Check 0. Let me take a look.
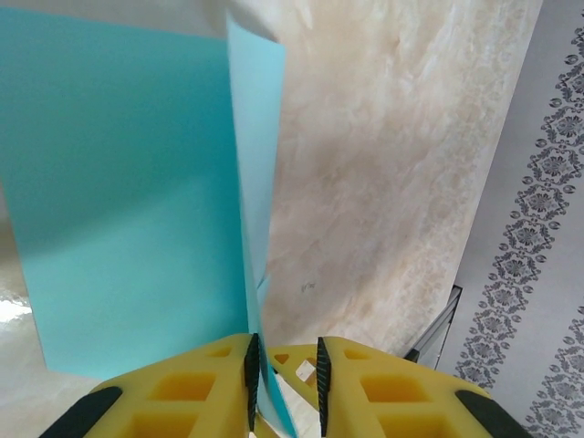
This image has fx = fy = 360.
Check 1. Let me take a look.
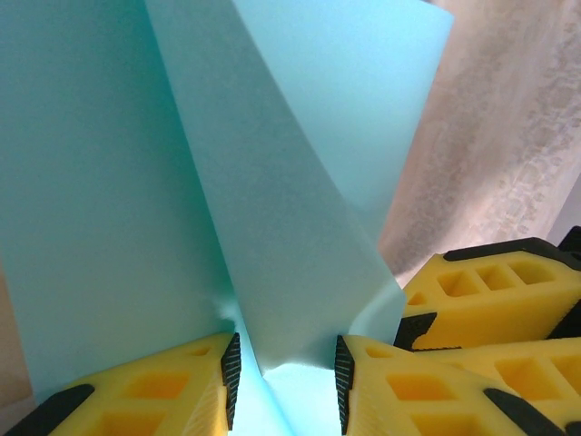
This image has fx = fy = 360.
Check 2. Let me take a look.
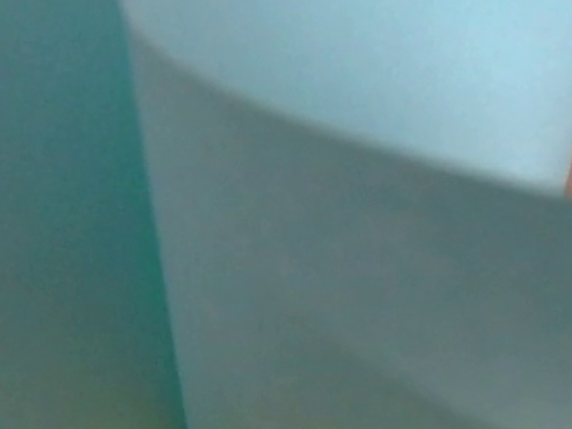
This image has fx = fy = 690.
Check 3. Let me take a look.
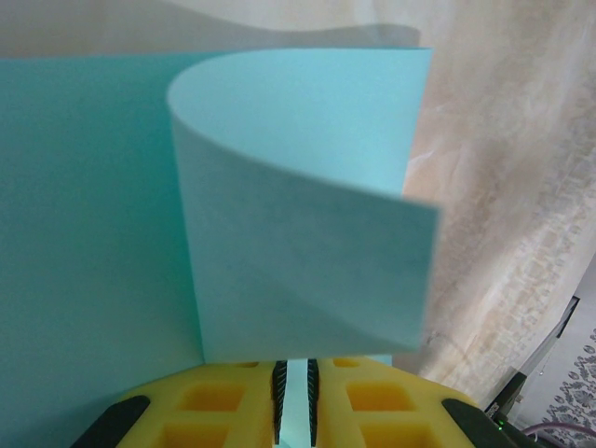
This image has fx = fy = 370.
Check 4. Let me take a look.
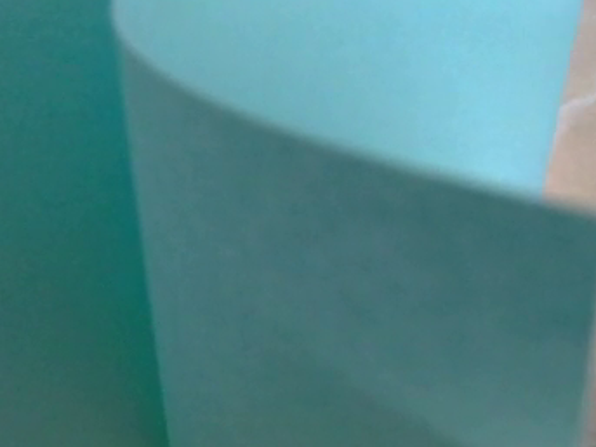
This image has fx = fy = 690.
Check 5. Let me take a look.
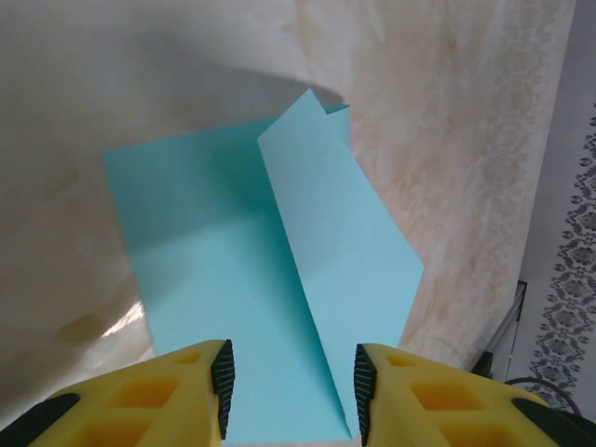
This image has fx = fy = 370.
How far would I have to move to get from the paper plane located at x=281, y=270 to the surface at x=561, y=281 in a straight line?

Approximately 659 mm.

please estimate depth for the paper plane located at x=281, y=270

The depth is 143 mm.

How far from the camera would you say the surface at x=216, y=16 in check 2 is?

That's 55 mm.

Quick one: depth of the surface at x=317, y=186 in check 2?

Approximately 59 mm.

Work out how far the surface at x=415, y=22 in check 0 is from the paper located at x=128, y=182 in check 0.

202 mm

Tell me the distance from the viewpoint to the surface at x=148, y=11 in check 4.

52 mm.

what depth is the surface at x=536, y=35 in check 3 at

116 mm.

